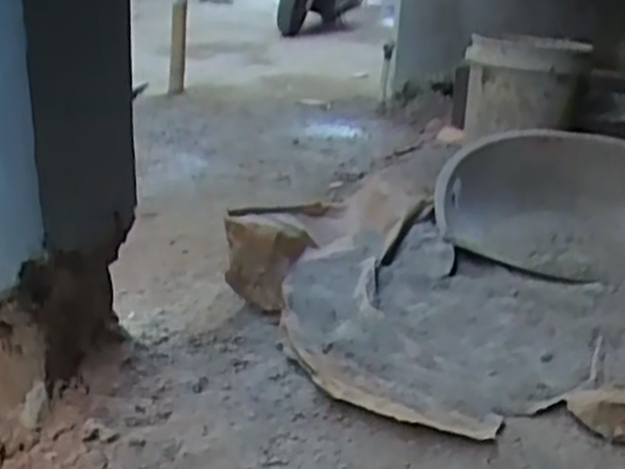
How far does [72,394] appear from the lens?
2.946 feet

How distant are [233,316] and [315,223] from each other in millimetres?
350

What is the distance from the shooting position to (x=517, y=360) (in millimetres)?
1086

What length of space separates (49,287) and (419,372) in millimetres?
457

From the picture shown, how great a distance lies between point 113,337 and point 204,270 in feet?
2.12

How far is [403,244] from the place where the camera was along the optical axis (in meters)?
1.43

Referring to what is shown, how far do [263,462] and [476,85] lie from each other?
4.919ft

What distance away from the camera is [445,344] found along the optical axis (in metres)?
1.10

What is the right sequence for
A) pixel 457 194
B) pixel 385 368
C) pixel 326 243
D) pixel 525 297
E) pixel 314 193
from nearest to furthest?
1. pixel 385 368
2. pixel 525 297
3. pixel 326 243
4. pixel 457 194
5. pixel 314 193

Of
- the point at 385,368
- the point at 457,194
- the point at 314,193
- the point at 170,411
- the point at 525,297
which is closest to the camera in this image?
the point at 170,411

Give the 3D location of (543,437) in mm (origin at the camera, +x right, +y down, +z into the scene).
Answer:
(264, 232, 919)

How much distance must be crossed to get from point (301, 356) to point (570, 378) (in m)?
0.35

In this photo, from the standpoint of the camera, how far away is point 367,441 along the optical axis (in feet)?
2.91

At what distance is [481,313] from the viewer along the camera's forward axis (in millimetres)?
1237

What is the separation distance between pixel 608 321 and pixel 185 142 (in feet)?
5.10

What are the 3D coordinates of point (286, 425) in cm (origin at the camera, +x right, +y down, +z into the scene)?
(-2.9, 21.3, 90.2)

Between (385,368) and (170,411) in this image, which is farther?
(385,368)

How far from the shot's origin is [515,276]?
137.3 cm

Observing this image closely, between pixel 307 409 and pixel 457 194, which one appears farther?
pixel 457 194

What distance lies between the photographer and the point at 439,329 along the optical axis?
1.16 meters

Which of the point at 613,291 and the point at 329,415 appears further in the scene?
the point at 613,291

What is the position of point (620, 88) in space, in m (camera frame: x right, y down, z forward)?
(0.999, -0.474, 2.608)

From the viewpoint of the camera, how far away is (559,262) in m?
1.39
